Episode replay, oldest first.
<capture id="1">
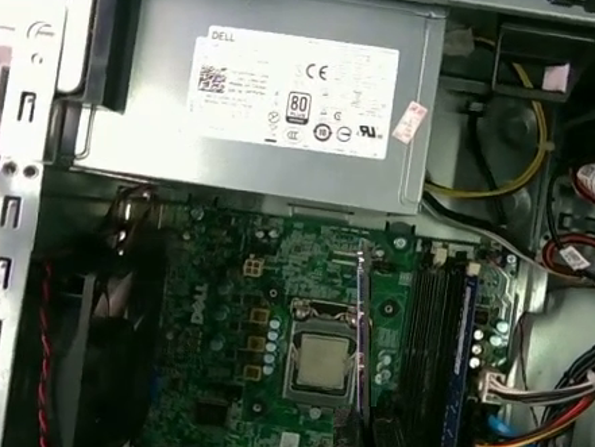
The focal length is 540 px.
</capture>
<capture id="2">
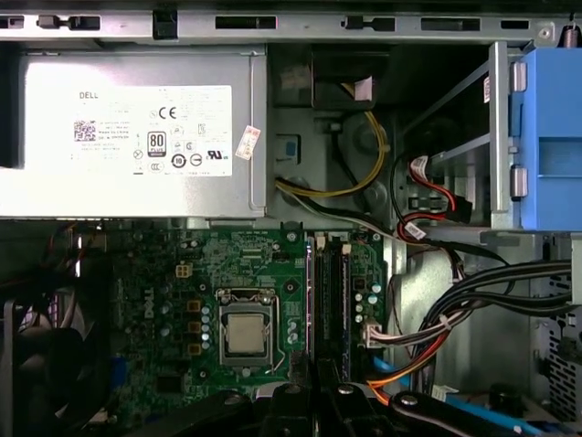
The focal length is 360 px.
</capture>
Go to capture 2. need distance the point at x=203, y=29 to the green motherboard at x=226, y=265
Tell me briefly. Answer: Approximately 0.194 m.
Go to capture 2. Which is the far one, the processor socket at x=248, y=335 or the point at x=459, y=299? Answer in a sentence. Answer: The processor socket at x=248, y=335 is further away.
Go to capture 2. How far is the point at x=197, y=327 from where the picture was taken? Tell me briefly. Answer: 0.300 m from the camera.
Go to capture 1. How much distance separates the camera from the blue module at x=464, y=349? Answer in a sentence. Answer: It's roughly 0.322 m from the lens.
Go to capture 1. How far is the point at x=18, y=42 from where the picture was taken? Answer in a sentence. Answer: Its depth is about 0.196 m.
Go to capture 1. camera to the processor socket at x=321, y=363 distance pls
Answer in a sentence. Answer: I'd estimate 0.339 m.
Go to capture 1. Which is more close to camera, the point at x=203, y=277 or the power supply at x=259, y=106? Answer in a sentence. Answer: The power supply at x=259, y=106 is in front.
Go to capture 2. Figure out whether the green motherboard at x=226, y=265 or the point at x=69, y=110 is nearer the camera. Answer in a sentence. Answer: The point at x=69, y=110 is the nearer one.
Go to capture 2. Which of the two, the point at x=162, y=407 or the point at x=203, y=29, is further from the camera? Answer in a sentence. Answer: The point at x=162, y=407 is farther.
